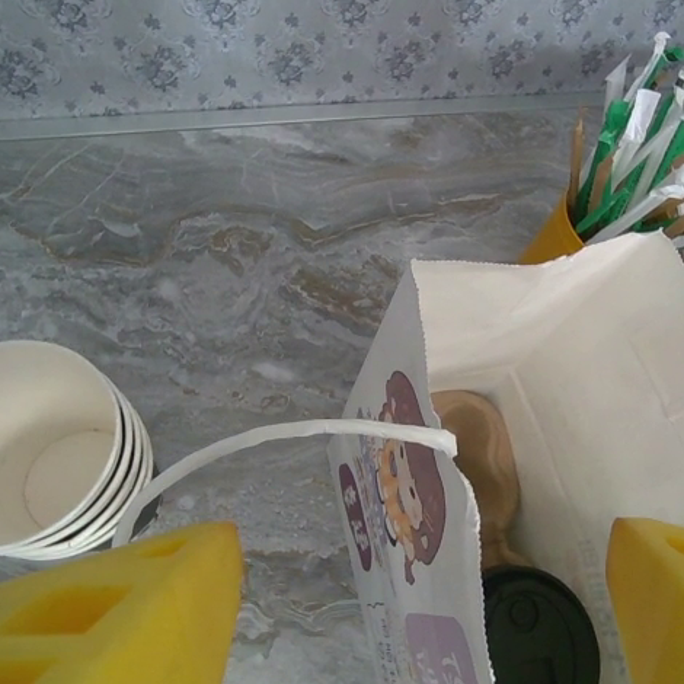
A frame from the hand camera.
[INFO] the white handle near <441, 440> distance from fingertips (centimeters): 7.0
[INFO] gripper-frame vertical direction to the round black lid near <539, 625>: down
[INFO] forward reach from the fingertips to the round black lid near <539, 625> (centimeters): 13.1
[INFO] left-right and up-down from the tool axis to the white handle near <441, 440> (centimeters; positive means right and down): [+0.6, +2.4]
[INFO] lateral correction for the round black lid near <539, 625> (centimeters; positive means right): +6.1
